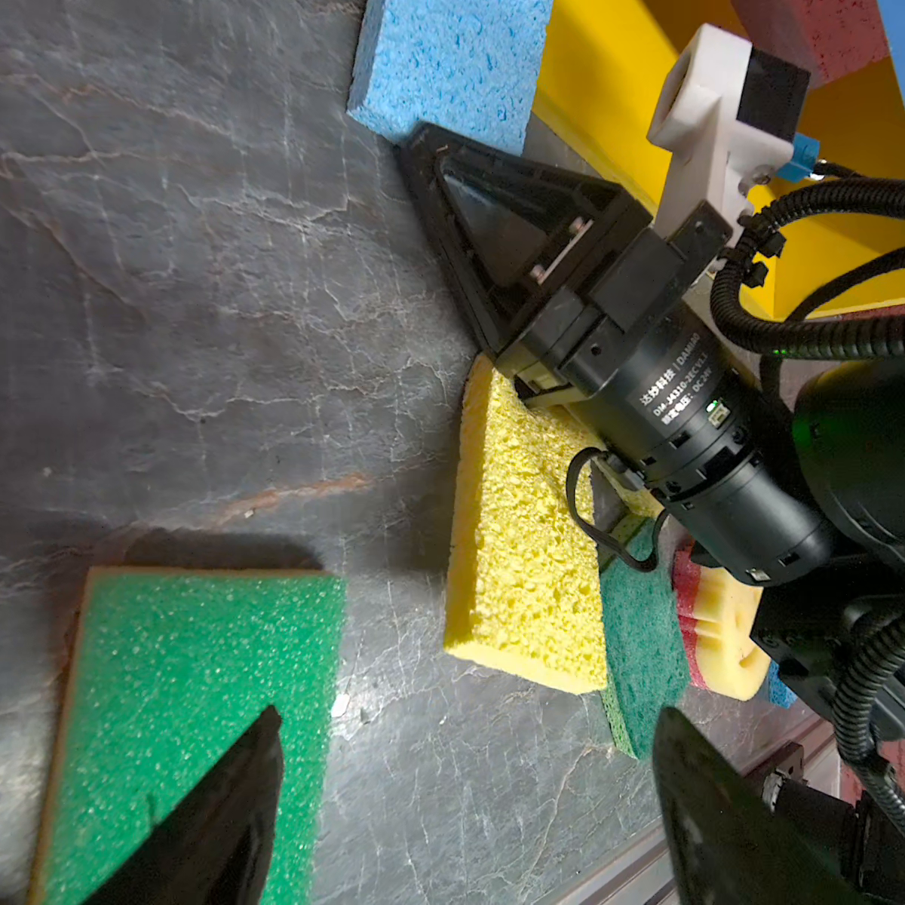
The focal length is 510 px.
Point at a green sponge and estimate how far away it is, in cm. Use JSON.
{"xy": [642, 639], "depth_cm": 29.2}
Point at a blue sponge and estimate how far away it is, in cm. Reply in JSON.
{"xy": [446, 67], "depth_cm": 19.5}
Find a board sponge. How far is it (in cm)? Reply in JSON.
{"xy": [526, 624], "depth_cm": 18.3}
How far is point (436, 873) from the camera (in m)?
0.213
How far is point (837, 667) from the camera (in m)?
0.178
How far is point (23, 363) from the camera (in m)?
0.126
